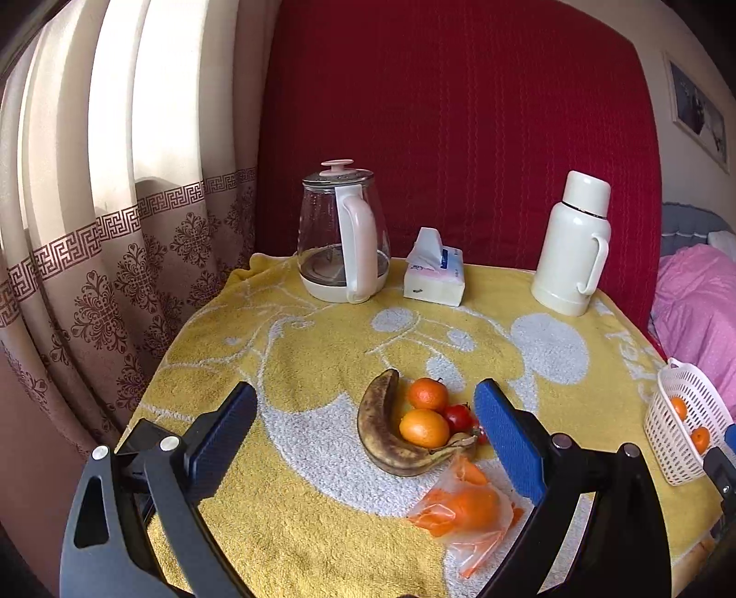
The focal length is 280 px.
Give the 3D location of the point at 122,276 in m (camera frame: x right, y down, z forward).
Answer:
(-0.470, -0.052, 0.394)

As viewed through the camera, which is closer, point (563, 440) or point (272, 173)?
point (563, 440)

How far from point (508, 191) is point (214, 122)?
94.3 cm

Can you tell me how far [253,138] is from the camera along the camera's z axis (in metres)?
0.842

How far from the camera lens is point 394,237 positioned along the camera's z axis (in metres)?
0.943

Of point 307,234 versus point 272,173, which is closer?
point 307,234

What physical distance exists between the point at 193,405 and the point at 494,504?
0.959ft

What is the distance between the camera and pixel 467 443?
19.8cm

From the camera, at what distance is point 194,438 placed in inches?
2.69

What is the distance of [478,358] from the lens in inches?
12.61

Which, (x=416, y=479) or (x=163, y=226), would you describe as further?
(x=163, y=226)

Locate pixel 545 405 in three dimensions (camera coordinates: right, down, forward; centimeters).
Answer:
(20.2, 11.4, 25.5)

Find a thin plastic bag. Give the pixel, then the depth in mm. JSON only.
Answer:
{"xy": [465, 511], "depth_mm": 135}

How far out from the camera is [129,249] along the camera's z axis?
1.257ft

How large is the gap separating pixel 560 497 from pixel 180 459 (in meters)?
0.102

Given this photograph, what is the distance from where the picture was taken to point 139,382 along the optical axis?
37.5cm

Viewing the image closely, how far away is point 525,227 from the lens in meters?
0.846

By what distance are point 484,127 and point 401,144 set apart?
0.301 meters
